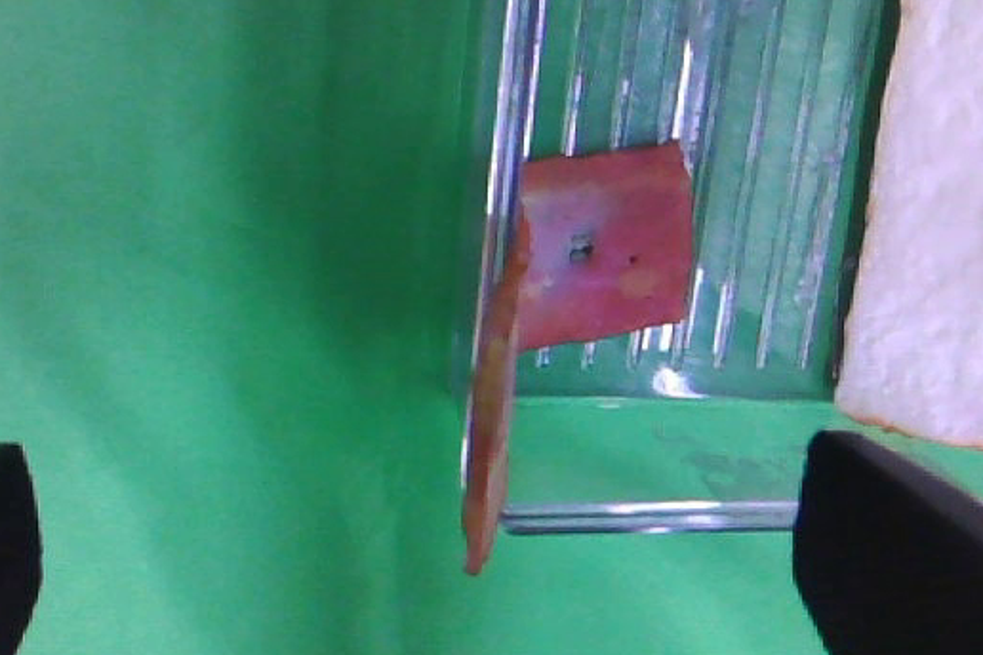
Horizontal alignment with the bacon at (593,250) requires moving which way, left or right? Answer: right
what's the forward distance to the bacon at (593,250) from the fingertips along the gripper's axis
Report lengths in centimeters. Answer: 9.7
